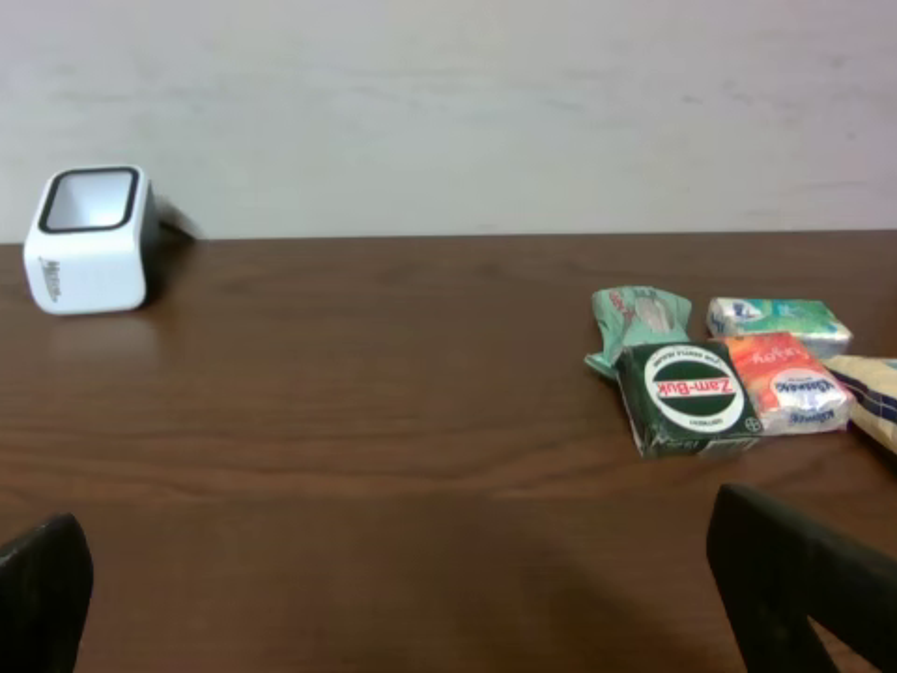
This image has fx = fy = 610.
**Is the white scanner located at the right of the gripper, in this picture?**
No

**Would a 40cm advance of the TCP along its approach vector fall short of the small packets?**
No

**The small packets is to the right of the end effector, true?**
Yes

